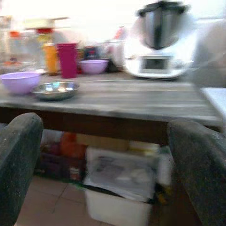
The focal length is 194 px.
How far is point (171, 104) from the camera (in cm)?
53.7
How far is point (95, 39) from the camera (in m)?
1.17
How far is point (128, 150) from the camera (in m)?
1.07
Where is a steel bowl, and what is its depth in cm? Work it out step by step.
Position in the image: (56, 88)
Endpoints: (32, 90), (76, 90)
Size in the image = 76 − 32 = 44 px
Actual size ≈ 15.1 cm
Depth = focal length × actual size ÷ size in the image = 194 × 15.1 ÷ 44 = 66.6 cm
